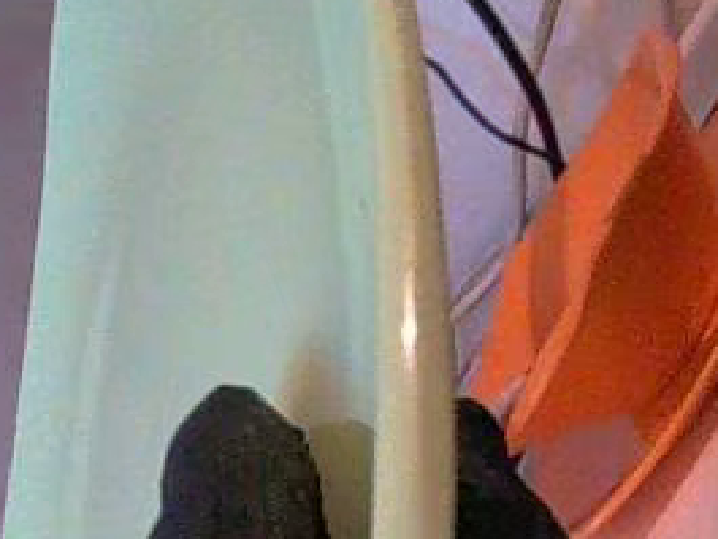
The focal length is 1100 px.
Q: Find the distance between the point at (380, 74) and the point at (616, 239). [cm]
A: 31.3 centimetres
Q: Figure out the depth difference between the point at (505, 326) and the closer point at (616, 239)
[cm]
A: 14.5 centimetres
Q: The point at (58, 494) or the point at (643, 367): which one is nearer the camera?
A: the point at (58, 494)
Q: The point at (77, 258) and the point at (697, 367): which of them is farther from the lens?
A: the point at (697, 367)
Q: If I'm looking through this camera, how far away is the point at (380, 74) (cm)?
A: 7.0 centimetres
